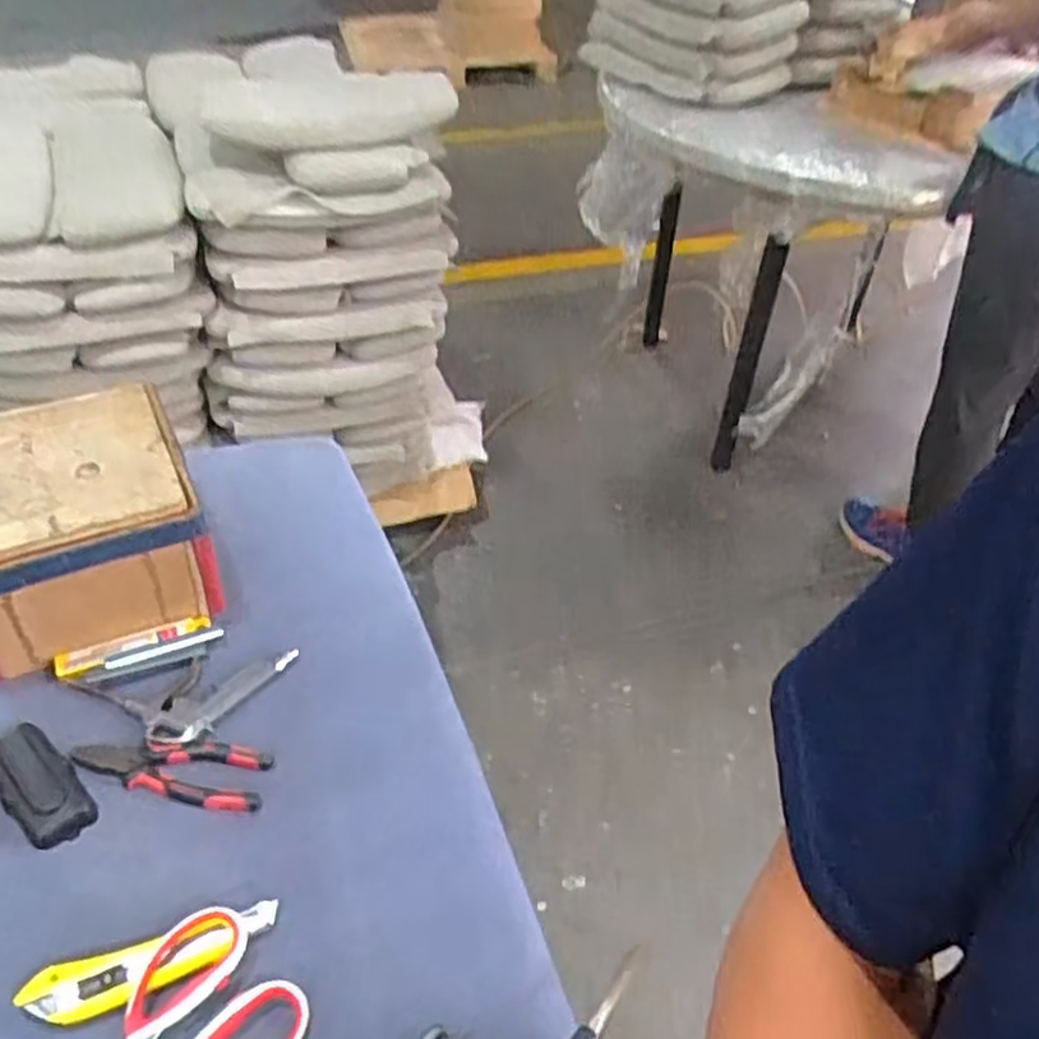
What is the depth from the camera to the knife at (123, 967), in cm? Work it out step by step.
Edge pixels: (12, 1004), (275, 923)
Physical size across the view ~ 18.2 cm
Size in pixels = sqrt((275 - 12)**2 + (1004 - 923)**2) = 275 px
Focal length ~ 880 px
Depth = focal length * physical size / size in pixels = 880 * 18.2 / 275 = 58.2 cm
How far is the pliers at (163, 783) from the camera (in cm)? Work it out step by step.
Edge pixels: (69, 754), (259, 796)
Physical size across the view ~ 15.5 cm
Size in pixels = sqrt((259 - 69)**2 + (796 - 754)**2) = 195 px
Depth = focal length * physical size / size in pixels = 880 * 15.5 / 195 = 69.9 cm
